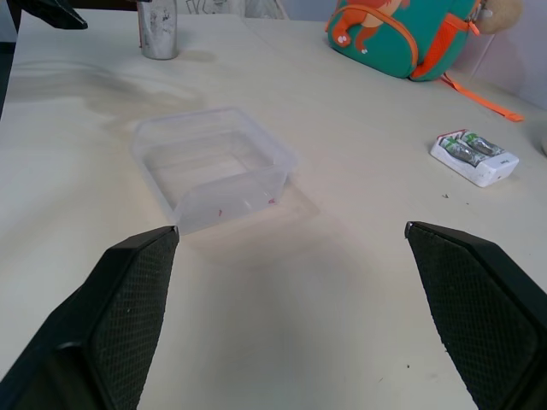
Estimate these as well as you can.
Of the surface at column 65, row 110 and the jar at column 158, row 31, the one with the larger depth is the jar at column 158, row 31.
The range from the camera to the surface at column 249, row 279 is 22.4 cm.
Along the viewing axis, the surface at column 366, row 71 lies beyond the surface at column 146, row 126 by 31.9 cm.
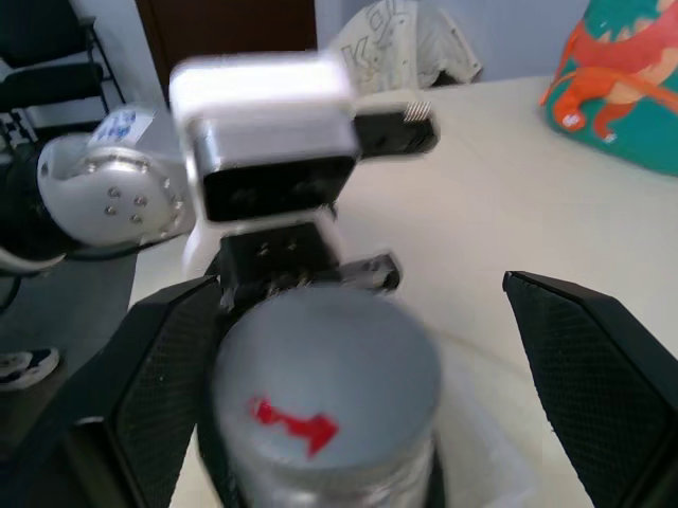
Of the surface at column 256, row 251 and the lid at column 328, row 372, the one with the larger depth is the surface at column 256, row 251.
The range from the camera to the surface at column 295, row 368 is 8.0 cm.
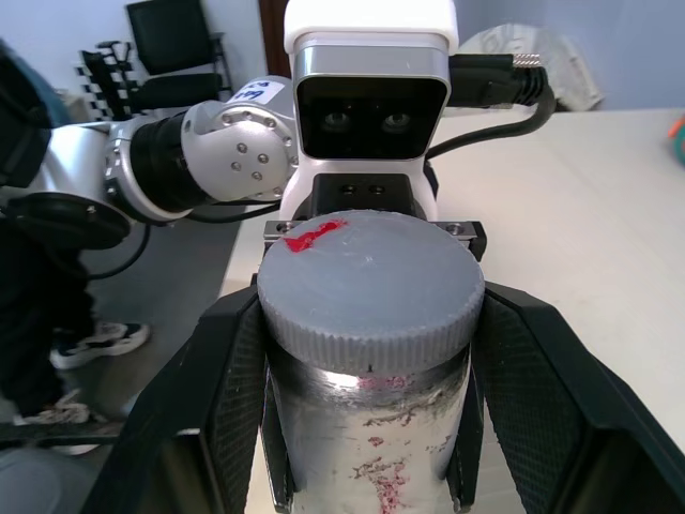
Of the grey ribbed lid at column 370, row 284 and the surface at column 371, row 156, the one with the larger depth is the surface at column 371, row 156.
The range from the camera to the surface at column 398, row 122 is 12.7 cm.
